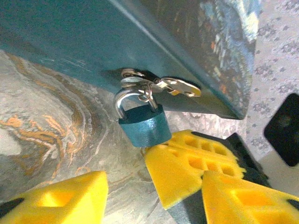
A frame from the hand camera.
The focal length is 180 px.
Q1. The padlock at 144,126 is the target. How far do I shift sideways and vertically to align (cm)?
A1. Jog 0.4 centimeters to the left and 2.5 centimeters up.

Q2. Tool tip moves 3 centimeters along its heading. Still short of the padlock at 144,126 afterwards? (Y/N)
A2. N

